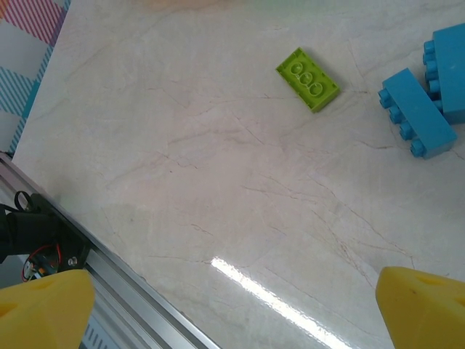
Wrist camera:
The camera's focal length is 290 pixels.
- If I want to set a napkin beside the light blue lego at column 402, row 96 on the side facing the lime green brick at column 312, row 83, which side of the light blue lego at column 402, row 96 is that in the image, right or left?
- Left.
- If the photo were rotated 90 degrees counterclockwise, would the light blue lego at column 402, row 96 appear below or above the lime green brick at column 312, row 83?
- Above.
